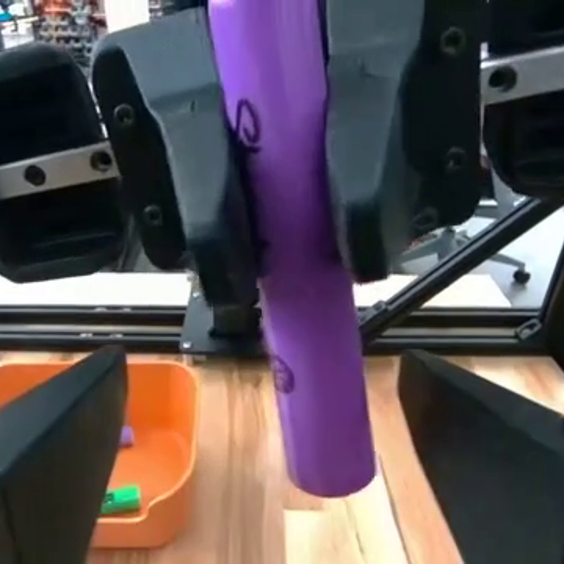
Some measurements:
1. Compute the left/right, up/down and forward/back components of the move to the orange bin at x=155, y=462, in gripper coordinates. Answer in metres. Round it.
Left by 0.08 m, down by 0.25 m, forward by 0.28 m
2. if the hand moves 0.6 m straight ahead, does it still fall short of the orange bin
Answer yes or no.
No
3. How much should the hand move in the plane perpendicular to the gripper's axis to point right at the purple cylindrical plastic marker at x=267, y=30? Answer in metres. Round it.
Left by 0.00 m, up by 0.07 m
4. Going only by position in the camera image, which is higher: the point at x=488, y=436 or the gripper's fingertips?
The gripper's fingertips
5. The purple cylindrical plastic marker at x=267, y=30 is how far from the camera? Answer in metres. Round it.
0.07 m
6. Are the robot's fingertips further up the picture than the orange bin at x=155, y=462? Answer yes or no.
Yes
